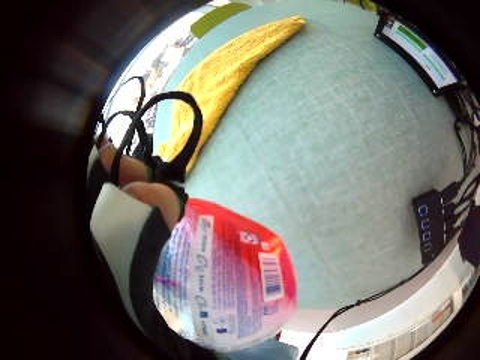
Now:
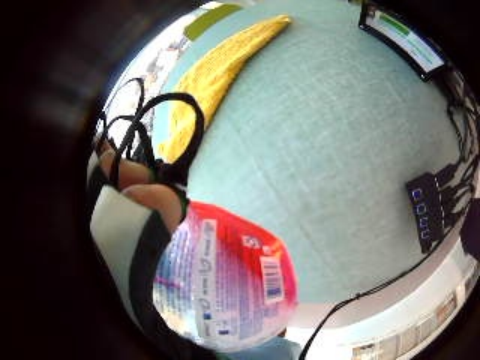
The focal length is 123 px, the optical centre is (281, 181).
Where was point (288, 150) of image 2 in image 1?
[301, 162]
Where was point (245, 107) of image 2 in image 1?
[256, 112]
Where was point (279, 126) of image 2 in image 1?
[293, 136]
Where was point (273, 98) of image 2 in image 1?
[287, 105]
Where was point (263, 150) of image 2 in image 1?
[274, 160]
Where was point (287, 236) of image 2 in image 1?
[293, 247]
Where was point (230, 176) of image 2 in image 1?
[236, 184]
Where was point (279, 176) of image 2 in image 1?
[290, 188]
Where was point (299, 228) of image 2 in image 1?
[306, 240]
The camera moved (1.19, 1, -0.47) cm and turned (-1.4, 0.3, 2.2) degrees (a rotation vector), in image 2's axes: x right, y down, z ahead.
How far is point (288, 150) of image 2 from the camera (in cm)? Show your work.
Same point in image 1: (301, 162)
Lens distortion: small
Corrected for the turn = (301, 162) rotated by (1.4, -0.3, -2.2) degrees = (300, 158)
Disparity in x = 300 - 288 = 12 px
Pixels from centre = 300 - 281 = 19 px
Depth = (focal length * move right - pixels from centre * move ahead) / disparity = (123 * 1.19 - 19 * (-0.47)) / 12 = (146.37 - (-8.93)) / 12 = 155.3 / 12 = 12.9 cm
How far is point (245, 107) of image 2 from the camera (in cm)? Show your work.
Same point in image 1: (256, 112)
Lens distortion: too large to triangulate
Depth: about 13.7 cm
